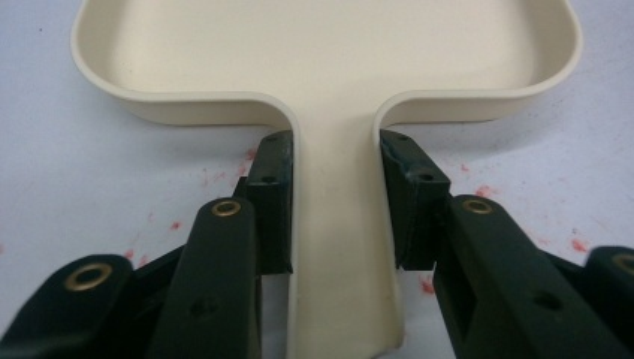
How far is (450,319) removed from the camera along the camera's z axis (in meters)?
0.070

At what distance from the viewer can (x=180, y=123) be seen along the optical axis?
0.372ft

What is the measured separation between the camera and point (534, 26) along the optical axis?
0.378 ft

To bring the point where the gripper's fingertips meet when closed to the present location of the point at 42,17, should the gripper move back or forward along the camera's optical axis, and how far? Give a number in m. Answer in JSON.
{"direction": "forward", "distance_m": 0.028}

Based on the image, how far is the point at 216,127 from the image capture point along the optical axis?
110mm

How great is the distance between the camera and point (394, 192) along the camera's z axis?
0.084m

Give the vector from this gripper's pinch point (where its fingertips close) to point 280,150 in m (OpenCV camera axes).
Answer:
(-0.015, -0.003, -0.019)

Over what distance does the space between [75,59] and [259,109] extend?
0.180 ft

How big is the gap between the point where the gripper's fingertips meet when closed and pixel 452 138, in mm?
43

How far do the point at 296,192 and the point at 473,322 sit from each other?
0.177ft

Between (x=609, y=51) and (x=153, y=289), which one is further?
(x=609, y=51)

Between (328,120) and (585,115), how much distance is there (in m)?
0.097

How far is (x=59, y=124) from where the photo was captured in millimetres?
118

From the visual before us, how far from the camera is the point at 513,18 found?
123 millimetres

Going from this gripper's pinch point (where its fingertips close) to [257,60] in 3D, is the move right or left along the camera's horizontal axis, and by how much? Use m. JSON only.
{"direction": "left", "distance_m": 0.027}

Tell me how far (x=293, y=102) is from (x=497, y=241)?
75 millimetres

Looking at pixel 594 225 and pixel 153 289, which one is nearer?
pixel 153 289

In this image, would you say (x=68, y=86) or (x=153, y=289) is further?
(x=68, y=86)

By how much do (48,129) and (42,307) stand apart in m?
0.096

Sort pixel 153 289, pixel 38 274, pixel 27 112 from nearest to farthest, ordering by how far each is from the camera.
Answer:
1. pixel 153 289
2. pixel 38 274
3. pixel 27 112

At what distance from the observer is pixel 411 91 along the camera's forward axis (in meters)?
0.093

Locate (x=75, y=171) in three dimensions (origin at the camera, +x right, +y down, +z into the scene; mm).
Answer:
(-84, -3, 111)

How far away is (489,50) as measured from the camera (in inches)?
4.58

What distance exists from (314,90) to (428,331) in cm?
8.3

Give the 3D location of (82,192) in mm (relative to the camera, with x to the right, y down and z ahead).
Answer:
(-79, 4, 109)

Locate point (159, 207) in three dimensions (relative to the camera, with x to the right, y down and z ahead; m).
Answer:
(-0.052, 0.009, 0.107)

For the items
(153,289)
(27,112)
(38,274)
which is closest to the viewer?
(153,289)
